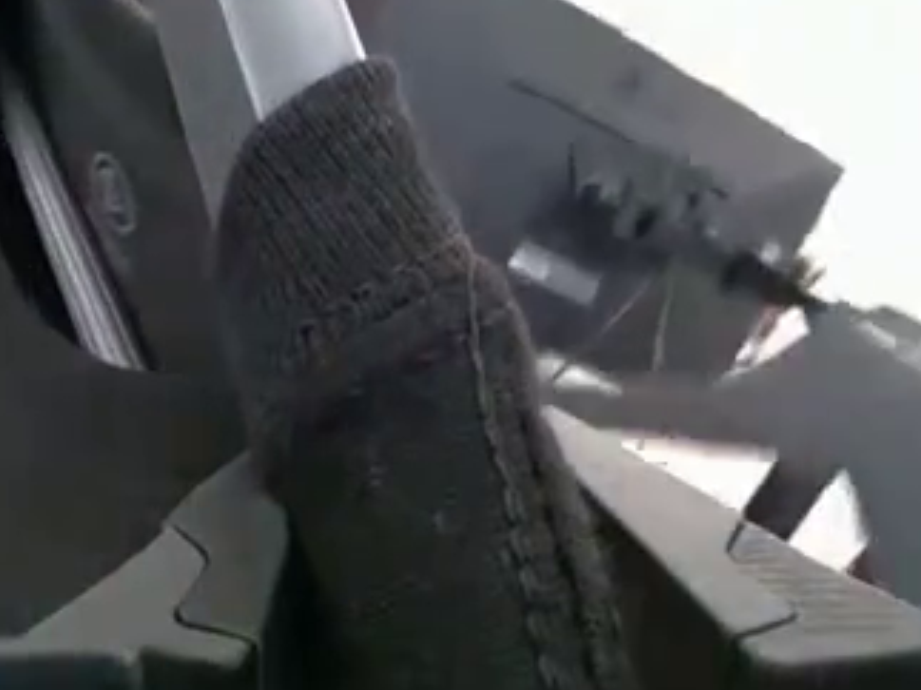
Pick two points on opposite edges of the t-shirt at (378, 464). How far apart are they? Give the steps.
Actual span ≈ 2.3 cm
Opposite edges: (278, 492), (539, 420)
Apparent span = √((539 - 278)² + (492 - 420)²) = 271 px
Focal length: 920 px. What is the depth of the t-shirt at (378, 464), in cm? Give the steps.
Distance = focal length · actual span / apparent span = 920 · 2.3 / 271 = 7.8 cm
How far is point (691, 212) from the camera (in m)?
1.072
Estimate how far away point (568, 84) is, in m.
1.028
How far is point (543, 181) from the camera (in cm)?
103.5
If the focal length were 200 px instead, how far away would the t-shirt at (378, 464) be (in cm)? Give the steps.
Distance = focal length · actual span / apparent span = 200 · 2.3 / 271 = 1.7 cm
